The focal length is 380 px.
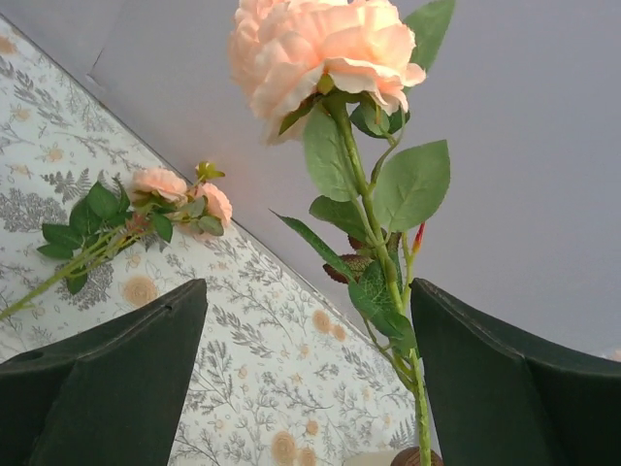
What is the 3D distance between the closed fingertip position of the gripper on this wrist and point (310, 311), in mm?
479

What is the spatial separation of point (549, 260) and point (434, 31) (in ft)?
1.490

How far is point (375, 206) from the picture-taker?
0.152 m

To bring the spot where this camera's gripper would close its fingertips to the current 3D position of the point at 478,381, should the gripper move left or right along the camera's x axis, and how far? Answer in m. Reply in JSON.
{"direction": "right", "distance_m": 0.040}

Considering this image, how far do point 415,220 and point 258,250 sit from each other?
18.31 inches

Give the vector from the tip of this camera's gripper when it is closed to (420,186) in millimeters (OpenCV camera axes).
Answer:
(45, -39, 1)

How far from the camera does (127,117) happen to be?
0.546 meters

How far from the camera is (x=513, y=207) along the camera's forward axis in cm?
47.5

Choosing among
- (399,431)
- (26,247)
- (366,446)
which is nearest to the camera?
(26,247)

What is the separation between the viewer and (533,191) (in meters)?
0.456

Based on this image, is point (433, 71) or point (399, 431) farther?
point (399, 431)

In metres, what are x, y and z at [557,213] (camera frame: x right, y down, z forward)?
(0.302, -0.030, 0.463)

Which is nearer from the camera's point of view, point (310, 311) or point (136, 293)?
point (136, 293)

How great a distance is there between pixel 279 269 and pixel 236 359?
6.73 inches

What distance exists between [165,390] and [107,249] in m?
0.364

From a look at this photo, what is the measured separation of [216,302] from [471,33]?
0.427 meters

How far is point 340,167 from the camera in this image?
5.79 inches

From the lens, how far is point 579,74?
0.372m

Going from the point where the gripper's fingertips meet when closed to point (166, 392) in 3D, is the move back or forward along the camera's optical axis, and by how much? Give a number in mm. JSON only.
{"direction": "back", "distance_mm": 41}

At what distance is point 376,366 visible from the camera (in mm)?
666

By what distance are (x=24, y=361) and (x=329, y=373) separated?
21.81 inches

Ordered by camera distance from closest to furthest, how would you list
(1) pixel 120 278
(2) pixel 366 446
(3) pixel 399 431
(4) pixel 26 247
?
(4) pixel 26 247
(1) pixel 120 278
(2) pixel 366 446
(3) pixel 399 431

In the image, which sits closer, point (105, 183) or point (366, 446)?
point (105, 183)

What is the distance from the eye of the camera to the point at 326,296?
0.661 metres

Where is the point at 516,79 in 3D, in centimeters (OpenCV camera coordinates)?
(21.3, -16.3, 39.0)

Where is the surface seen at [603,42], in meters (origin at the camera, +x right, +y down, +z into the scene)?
(0.272, -0.182, 0.352)

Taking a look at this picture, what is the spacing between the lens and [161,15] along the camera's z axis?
45.0 centimetres
